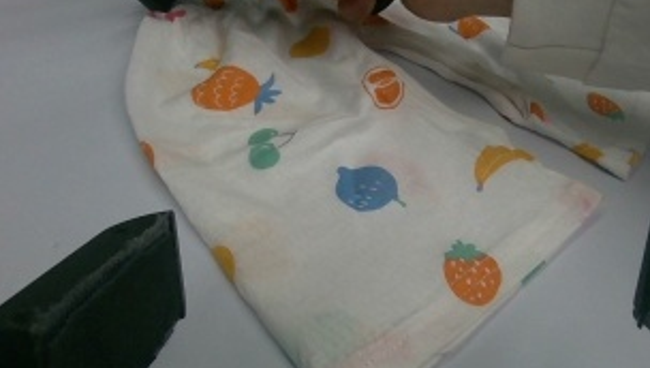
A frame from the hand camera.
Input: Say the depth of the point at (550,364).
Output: Its depth is about 155 millimeters.
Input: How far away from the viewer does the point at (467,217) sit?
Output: Roughly 200 millimeters.
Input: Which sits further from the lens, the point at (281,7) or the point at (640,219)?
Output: The point at (281,7) is deeper.
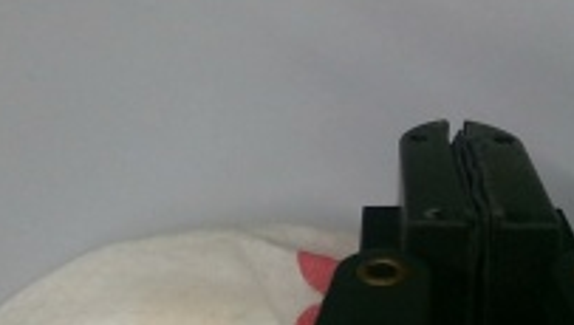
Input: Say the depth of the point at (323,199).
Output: Its depth is about 151 millimeters.
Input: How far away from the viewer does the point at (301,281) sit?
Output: Roughly 131 millimeters.
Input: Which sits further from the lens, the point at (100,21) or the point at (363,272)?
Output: The point at (100,21) is deeper.
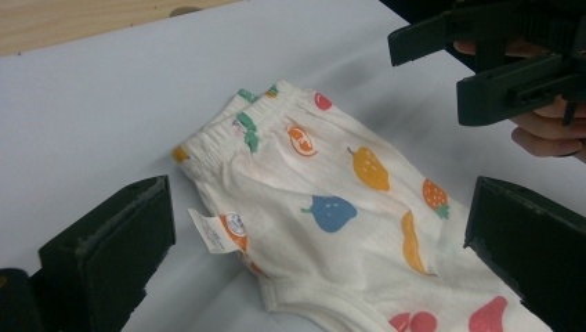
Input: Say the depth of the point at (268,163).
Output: Its depth is about 168 millimeters.
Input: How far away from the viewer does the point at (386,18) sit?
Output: Roughly 385 millimeters.
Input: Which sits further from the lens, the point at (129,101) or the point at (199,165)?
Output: The point at (129,101) is deeper.
